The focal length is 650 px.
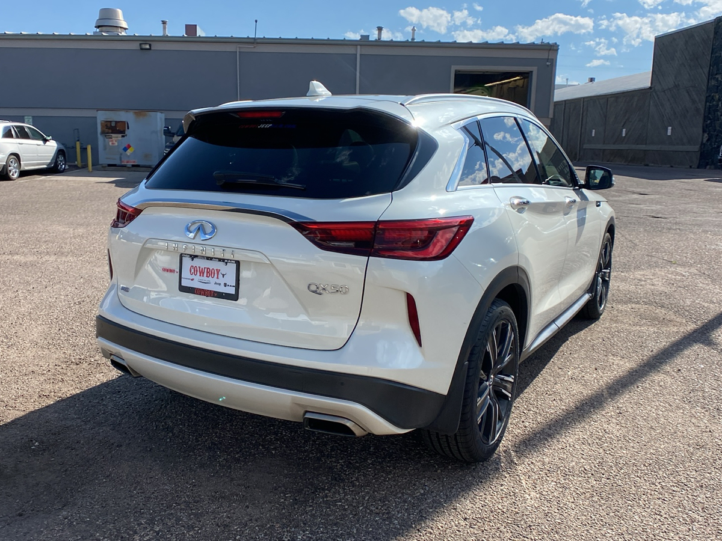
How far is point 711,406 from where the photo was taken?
3.93 metres

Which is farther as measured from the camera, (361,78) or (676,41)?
(676,41)

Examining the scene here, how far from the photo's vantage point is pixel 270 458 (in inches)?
125

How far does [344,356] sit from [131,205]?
1.32 m

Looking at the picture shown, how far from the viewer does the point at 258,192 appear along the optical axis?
275 cm

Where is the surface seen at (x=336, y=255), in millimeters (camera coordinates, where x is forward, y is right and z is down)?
(2525, -98, -60)

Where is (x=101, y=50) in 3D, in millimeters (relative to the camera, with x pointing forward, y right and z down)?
(24887, -10089, -8543)

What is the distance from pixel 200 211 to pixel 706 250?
820cm

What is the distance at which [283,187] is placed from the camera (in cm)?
273

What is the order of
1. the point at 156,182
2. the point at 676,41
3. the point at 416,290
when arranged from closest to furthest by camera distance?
the point at 416,290 < the point at 156,182 < the point at 676,41

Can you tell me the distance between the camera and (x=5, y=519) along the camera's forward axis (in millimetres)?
2589

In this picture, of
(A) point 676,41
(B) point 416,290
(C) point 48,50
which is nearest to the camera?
(B) point 416,290

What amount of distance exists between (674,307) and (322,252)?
4.66 meters

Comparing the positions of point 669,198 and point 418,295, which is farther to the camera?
point 669,198

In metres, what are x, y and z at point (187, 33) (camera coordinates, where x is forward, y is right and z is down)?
(28.08, -7.57, -10.34)

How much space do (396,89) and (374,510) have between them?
2421cm

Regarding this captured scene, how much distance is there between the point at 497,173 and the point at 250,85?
23.6 meters

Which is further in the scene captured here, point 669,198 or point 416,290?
point 669,198

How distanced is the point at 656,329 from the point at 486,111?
2.82m

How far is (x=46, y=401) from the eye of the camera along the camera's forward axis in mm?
3714

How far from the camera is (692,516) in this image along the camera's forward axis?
9.20ft

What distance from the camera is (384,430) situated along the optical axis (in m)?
2.62

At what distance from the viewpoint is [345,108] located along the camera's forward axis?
2.87m
